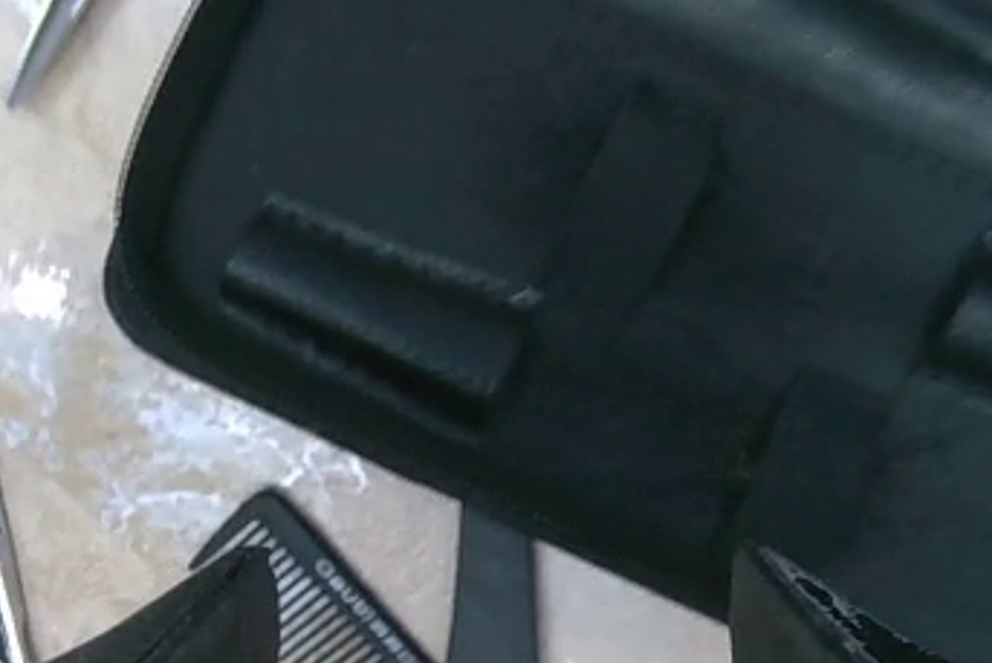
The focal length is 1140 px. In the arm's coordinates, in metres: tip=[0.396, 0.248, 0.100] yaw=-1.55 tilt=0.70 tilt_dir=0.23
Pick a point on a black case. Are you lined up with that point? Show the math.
Black case: at (840, 143)
Where the gripper would land if lowered straight down: (562, 469)
Offset right in the image ≈ 0.047 m
Offset up in the image ≈ 0.058 m
Image right, in the arm's axes = (cos(yaw), sin(yaw)) = (cos(-1.55), sin(-1.55)) = (0.021, -1.000)
Image up, in the arm's axes = (-sin(yaw), cos(yaw)) = (1.000, 0.021)
Move = offset right * image right + offset up * image up = 0.047 * (0.021, -1.000) + 0.058 * (1.000, 0.021) = (0.059, -0.046) m
New position = tip + move = (0.396, 0.248) + (0.059, -0.046) = (0.455, 0.202) m
Distance to move = sqrt(0.059^2 + (-0.046)^2) = 0.075 m
Lined up (within 0.02 m)? 0.075 >= 0.02, so no
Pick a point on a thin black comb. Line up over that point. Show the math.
Thin black comb: at (357, 661)
Where the gripper would land if lowered straight down: (562, 469)
Offset right in the image ≈ -0.048 m
Offset up in the image ≈ -0.051 m
Image right, in the arm's axes = (cos(yaw), sin(yaw)) = (cos(-1.55), sin(-1.55)) = (0.021, -1.000)
Image up, in the arm's axes = (-sin(yaw), cos(yaw)) = (1.000, 0.021)
Move = offset right * image right + offset up * image up = -0.048 * (0.021, -1.000) + (-0.051) * (1.000, 0.021) = (-0.052, 0.047) m
New position = tip + move = (0.396, 0.248) + (-0.052, 0.047) = (0.344, 0.295) m
Distance to move = sqrt((-0.052)^2 + 0.047^2) = 0.070 m
Lined up already (within 0.02 m)? 0.070 >= 0.02, so no
